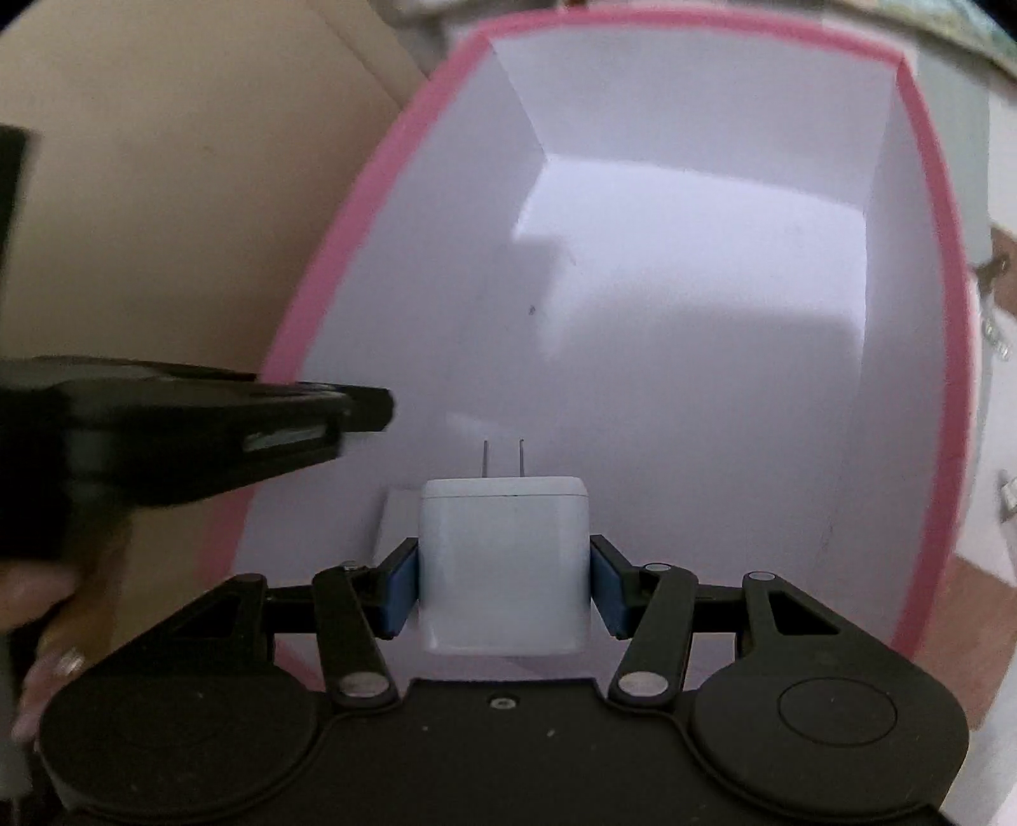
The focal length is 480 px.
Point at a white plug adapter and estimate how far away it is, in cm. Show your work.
Pixel: (503, 565)
Endpoints: (419, 567), (588, 567)
Span in the image = 588 - 419 = 169 px
True span ≈ 4.5 cm
Distance from the camera = focal length * true span / span in the image = 480 * 4.5 / 169 = 12.8 cm
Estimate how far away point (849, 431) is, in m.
0.167
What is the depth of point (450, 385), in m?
0.251
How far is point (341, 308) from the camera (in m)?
0.172
